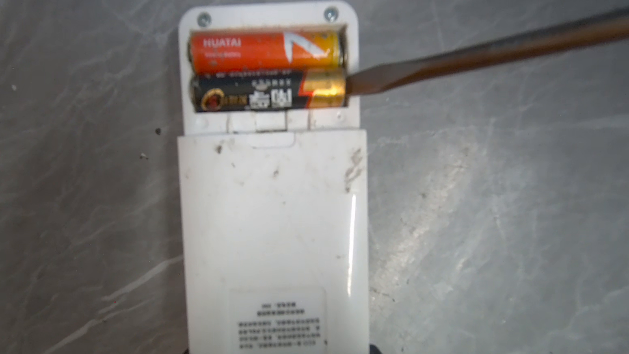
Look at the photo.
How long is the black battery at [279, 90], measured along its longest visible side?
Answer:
0.044 meters.
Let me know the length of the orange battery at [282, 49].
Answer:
0.044 meters.
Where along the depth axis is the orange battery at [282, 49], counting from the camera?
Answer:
0.079 meters.
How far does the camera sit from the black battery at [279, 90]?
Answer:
0.078 meters.
